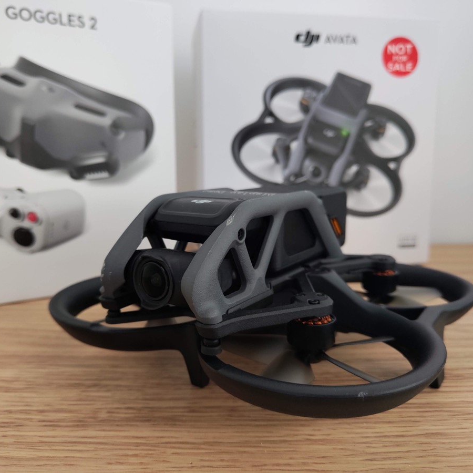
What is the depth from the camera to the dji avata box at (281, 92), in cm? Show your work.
Edge pixels: (348, 17), (348, 253)
Physical span parallel to the image plane ≈ 22.7 cm
Apparent span = 253 - 17 = 236 px
Focal length ≈ 440 px
Depth = focal length × physical span / apparent span = 440 × 22.7 / 236 = 42.3 cm
